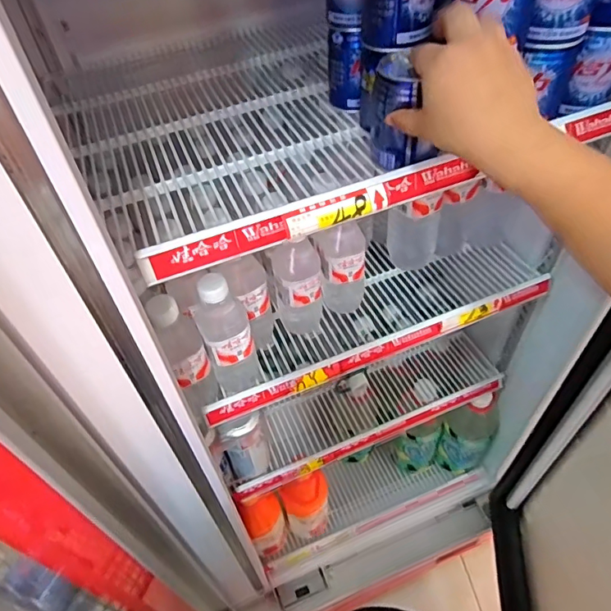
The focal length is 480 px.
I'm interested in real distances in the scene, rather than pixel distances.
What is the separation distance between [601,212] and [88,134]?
638 mm

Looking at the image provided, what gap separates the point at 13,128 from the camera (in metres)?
0.23

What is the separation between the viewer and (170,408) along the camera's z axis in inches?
17.45

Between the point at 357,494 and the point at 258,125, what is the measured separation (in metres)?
0.80

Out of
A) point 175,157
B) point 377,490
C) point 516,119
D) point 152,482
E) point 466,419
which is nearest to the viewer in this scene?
point 516,119

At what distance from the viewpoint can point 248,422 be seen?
0.68 meters

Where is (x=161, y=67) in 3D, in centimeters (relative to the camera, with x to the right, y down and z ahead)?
(-22.5, -37.1, 71.6)

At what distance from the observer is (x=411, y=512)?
1.05 m

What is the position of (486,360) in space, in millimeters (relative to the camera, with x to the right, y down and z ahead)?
(326, 98, 895)

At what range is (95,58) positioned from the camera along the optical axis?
0.67 m

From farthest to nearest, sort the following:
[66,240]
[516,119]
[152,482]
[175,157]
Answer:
[175,157] > [152,482] > [516,119] > [66,240]

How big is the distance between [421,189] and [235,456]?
46.9 cm

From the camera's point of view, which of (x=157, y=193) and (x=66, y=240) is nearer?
(x=66, y=240)

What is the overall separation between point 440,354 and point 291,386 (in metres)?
0.41

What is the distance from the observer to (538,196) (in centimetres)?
32.9

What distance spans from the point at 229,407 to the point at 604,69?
0.52 metres

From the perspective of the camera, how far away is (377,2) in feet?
1.33

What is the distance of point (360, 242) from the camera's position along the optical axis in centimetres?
60.7

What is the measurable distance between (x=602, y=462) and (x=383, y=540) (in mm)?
502

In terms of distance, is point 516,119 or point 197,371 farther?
point 197,371

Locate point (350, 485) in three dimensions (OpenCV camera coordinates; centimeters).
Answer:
(9.5, 38.6, 107.0)

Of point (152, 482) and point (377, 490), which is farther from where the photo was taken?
point (377, 490)

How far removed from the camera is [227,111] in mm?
677
